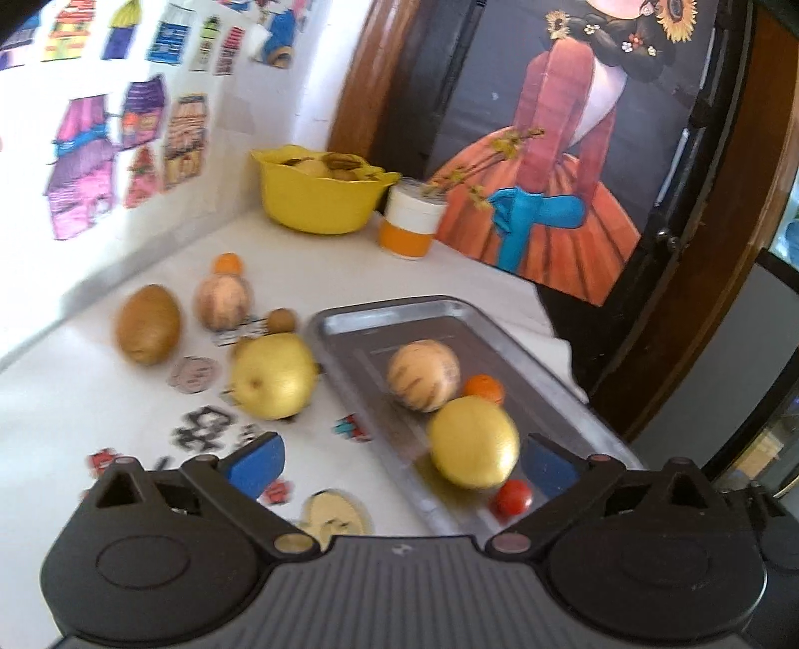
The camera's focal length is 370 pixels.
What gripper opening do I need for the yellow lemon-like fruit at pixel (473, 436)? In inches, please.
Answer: 2.2
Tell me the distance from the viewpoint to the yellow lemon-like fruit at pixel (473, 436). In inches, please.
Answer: 8.5
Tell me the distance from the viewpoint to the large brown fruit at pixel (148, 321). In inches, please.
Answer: 8.2
